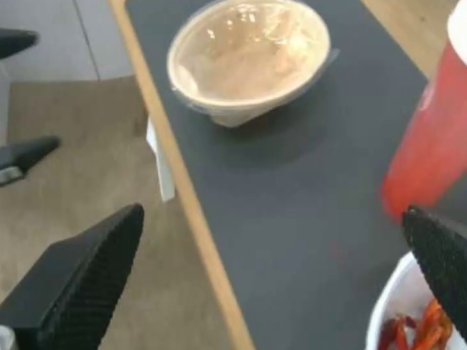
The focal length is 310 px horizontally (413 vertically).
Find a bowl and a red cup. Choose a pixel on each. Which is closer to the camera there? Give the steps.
Bowl: pixel (252, 49), depth ≈ 44.5 cm
Red cup: pixel (462, 115), depth ≈ 25.8 cm
Compare the depths: 25.8 < 44.5
Closer to the camera: red cup
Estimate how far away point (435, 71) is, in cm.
27.4
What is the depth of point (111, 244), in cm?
9.7
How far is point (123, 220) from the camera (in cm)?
10.5
